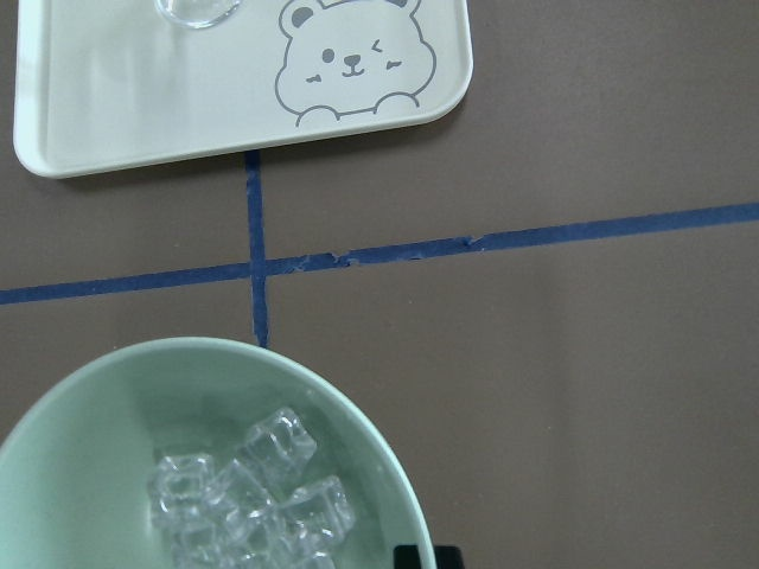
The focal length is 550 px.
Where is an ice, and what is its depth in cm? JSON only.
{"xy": [180, 479], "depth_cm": 19.4}
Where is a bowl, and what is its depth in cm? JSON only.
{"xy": [77, 459], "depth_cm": 18.3}
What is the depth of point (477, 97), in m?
0.335
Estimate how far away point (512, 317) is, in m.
0.314
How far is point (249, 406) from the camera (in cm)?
19.1
